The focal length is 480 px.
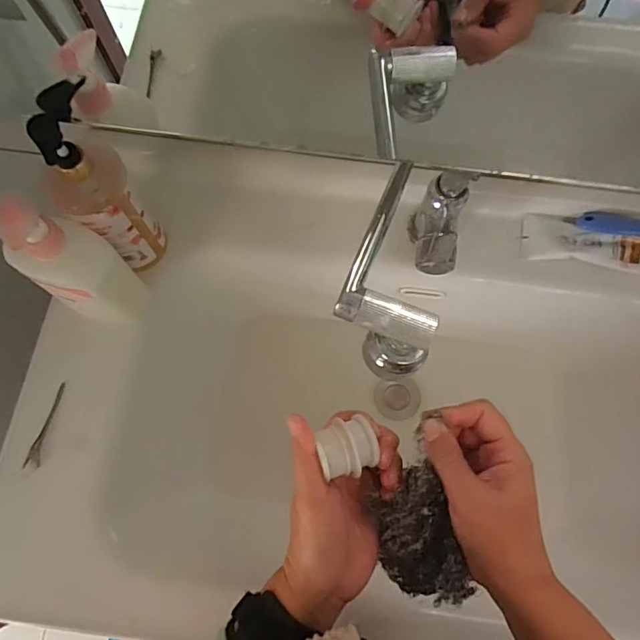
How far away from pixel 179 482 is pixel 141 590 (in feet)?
0.37

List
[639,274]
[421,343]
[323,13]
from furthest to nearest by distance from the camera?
[323,13], [639,274], [421,343]

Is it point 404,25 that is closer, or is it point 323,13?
point 404,25

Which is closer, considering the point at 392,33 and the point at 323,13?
the point at 392,33

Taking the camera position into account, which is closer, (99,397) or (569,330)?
(99,397)

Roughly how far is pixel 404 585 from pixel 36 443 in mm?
372

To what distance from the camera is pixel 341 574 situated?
0.33 meters

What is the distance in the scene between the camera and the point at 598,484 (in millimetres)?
547

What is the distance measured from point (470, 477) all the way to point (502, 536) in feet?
0.12

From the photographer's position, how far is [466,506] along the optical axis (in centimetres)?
30.8

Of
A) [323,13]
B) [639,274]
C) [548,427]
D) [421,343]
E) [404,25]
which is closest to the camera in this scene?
[421,343]

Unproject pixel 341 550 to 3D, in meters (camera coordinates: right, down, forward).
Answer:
(0.015, 0.155, 0.326)

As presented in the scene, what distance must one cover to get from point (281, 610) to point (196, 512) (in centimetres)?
25.8

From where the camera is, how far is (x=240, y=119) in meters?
0.65

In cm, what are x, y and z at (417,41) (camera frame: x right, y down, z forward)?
(9.5, -27.4, 47.5)

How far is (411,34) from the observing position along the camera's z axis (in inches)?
18.52

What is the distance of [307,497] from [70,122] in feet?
1.09

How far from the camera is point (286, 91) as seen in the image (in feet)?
2.16

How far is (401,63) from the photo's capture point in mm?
398

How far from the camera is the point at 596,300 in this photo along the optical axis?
53.4cm

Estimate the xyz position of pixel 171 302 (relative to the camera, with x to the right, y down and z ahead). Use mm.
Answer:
(-169, -20, 550)

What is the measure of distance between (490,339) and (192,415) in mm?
368

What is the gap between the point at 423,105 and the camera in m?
0.45
